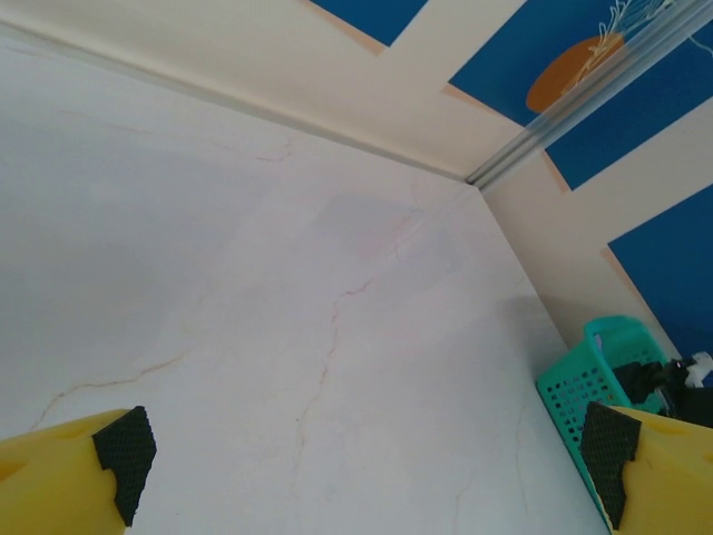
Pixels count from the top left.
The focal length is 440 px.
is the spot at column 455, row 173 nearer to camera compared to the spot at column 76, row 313 no
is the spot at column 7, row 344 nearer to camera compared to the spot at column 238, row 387 yes
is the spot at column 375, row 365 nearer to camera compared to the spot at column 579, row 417 yes
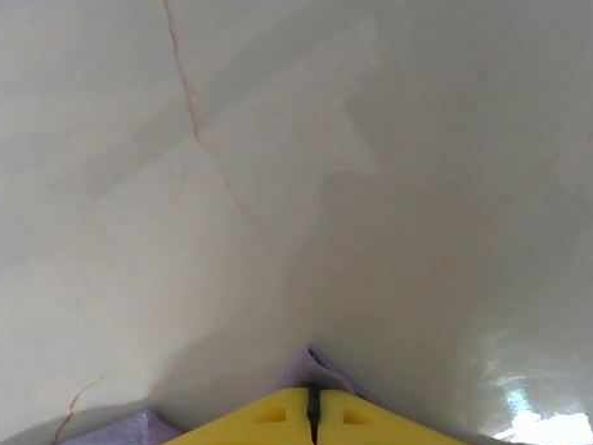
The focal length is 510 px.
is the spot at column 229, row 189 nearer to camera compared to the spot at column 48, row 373 yes
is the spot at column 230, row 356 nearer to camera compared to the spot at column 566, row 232 no
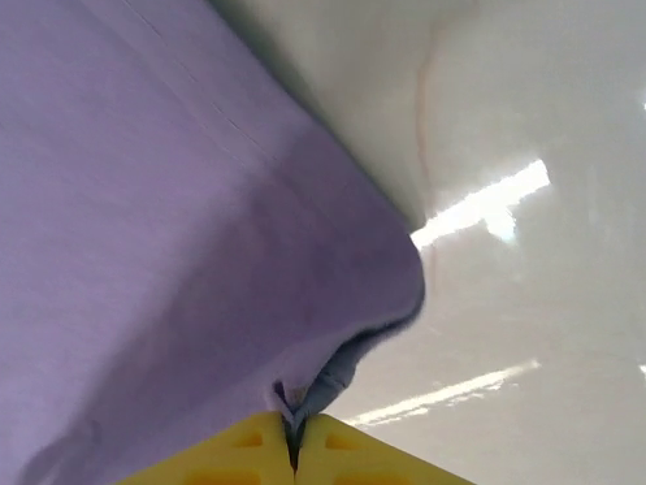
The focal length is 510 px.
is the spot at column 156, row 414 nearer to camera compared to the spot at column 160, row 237 no
